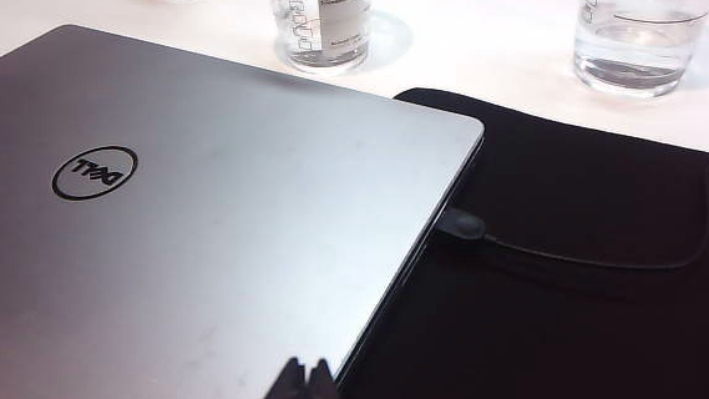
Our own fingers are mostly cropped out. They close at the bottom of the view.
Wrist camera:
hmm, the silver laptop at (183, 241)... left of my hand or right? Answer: left
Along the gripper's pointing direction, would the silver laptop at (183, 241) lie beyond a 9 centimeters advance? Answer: Yes
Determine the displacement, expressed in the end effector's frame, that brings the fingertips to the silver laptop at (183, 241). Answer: Left: 6.8 centimeters / down: 7.0 centimeters / forward: 12.1 centimeters
